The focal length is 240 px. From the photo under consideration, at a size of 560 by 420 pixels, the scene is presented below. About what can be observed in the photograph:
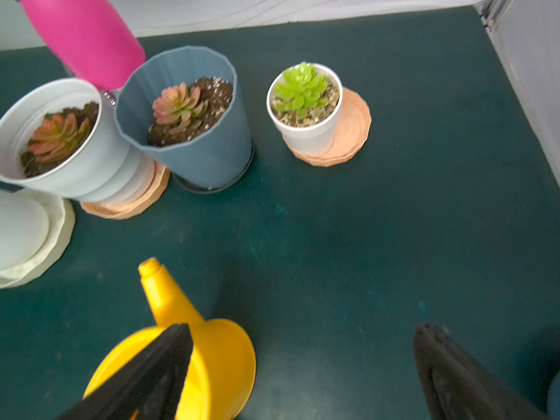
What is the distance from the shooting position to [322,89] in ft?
0.867

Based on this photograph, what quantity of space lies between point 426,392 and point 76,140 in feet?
1.290

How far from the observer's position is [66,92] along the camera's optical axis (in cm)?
32.5

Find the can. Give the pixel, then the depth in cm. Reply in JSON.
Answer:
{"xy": [208, 356], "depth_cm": 19.4}

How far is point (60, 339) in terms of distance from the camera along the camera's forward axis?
0.320m

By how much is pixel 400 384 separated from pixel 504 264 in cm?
18.6

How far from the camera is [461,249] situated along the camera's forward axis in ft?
0.930

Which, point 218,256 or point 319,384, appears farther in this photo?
point 218,256

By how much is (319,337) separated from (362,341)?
49 mm

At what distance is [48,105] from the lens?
1.060ft

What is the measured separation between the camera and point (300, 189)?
34.5 centimetres

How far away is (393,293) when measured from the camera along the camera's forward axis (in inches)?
10.97

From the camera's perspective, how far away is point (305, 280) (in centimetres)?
29.9

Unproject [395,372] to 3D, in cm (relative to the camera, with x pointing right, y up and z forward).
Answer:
(12.7, -16.5, 25.2)

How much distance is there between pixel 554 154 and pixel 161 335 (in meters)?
0.538

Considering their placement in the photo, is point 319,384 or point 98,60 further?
point 98,60

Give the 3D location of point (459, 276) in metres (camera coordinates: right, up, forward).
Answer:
(0.220, -0.076, 0.273)

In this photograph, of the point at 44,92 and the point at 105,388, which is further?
the point at 44,92
